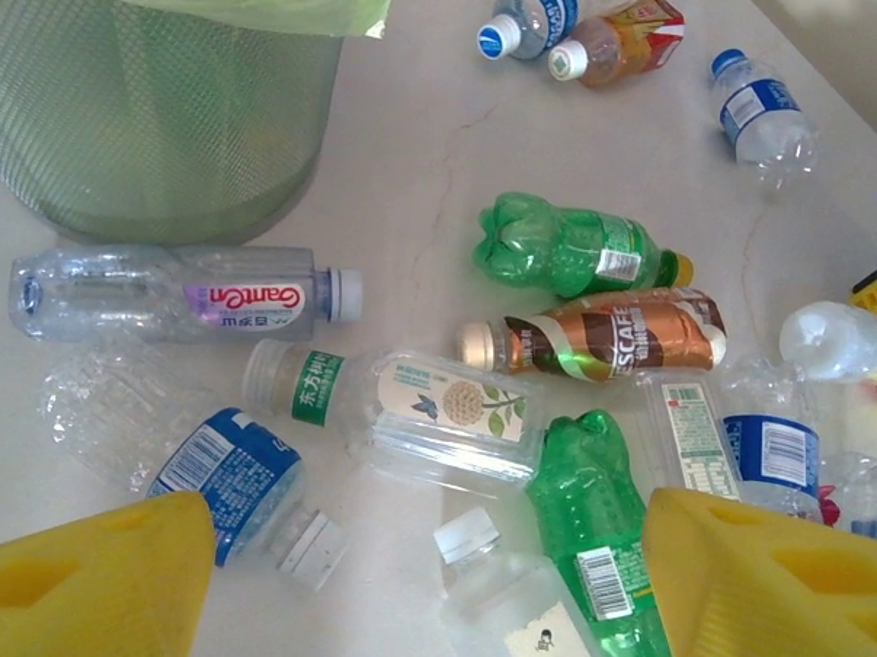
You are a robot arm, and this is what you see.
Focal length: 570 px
[request] Is the pale blue label near (231,460) less than 15 in away from the gripper tips or not?
[reply] Yes.
[request] Going 7 in along the direction the fingers point: short of the green bottle near (573,253) still?
[reply] Yes.
[request] Side of the green bottle near (573,253) with respect to the end effector: left or right?
[reply] right
